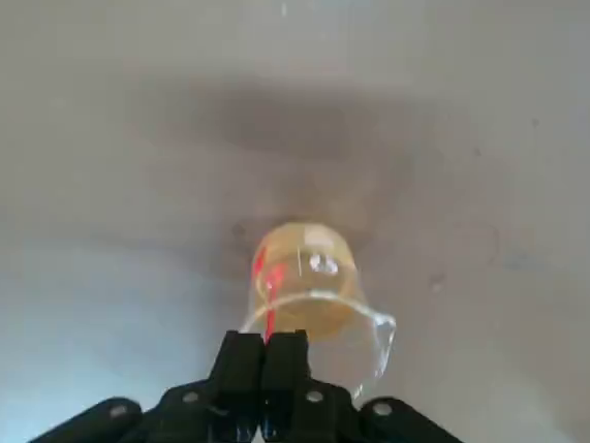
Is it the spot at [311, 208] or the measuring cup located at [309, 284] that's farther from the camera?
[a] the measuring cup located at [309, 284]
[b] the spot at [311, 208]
b
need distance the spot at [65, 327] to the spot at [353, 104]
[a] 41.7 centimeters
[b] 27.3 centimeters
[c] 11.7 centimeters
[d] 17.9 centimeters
b
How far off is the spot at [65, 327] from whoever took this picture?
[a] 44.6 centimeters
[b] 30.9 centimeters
b
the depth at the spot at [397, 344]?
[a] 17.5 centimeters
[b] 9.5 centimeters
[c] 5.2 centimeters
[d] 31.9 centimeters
d
